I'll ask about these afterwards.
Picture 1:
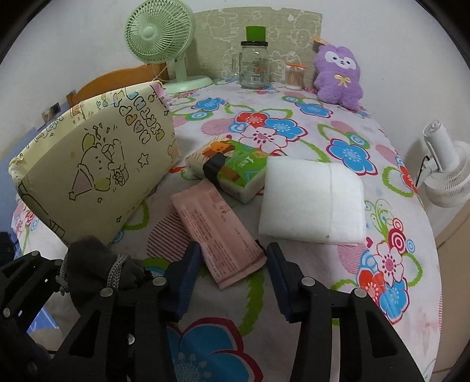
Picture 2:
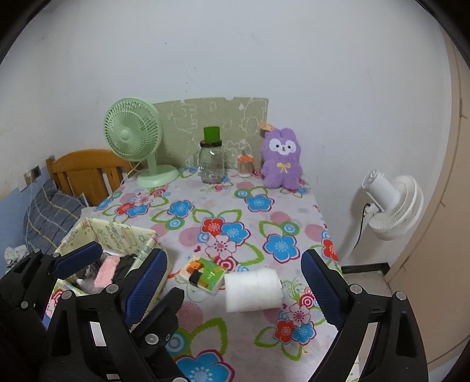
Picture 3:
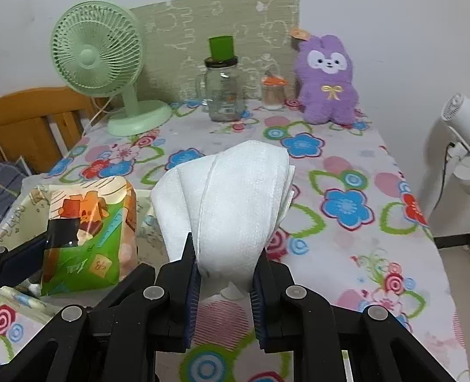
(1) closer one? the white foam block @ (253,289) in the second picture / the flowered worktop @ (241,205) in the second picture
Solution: The white foam block is closer to the camera.
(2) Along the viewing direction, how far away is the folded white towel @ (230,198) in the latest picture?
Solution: 104 mm.
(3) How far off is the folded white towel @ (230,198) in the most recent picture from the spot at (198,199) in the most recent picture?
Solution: That's roughly 14 mm.
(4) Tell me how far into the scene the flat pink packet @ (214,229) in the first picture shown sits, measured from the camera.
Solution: Approximately 130 mm.
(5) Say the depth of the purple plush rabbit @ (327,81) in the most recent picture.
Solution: Roughly 507 mm.
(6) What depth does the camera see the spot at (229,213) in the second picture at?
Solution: About 467 mm from the camera.
